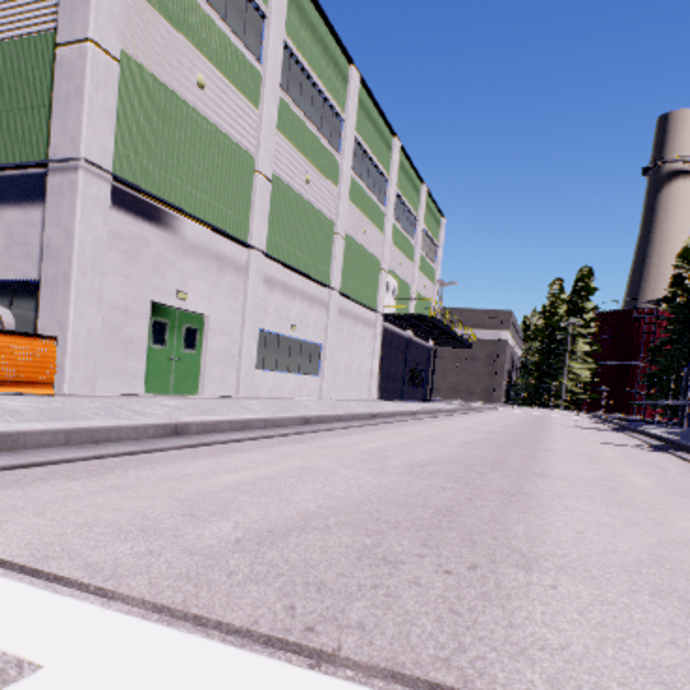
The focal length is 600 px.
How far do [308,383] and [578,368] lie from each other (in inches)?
2149

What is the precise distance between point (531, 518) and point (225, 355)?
1552cm

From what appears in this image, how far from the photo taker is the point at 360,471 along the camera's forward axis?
21.6ft

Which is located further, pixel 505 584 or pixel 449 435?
pixel 449 435

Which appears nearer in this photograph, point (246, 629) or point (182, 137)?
point (246, 629)

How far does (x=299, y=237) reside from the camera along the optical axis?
2449 centimetres

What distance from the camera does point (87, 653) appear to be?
1.77m

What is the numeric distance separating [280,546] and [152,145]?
1438cm

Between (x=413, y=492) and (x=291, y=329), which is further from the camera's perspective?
(x=291, y=329)

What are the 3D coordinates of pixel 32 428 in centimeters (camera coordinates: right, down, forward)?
(-291, 78, 525)

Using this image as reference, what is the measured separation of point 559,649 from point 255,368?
19.8 meters

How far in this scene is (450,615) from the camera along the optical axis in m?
2.51

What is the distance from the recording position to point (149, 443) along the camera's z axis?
6573 mm

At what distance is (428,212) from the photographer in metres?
46.7

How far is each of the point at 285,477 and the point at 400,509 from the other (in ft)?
4.55

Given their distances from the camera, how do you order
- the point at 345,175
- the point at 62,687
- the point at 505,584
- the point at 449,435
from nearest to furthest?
the point at 62,687, the point at 505,584, the point at 449,435, the point at 345,175

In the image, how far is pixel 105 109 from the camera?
13.5 m

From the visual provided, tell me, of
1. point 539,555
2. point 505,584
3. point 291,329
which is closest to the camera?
point 505,584

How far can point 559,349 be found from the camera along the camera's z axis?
248 ft

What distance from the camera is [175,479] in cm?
495

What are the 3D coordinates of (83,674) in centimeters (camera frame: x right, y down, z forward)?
(-79, 100, 164)

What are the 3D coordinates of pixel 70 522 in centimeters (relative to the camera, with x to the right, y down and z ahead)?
(-160, 104, 325)

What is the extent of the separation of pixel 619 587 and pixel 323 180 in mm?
24859
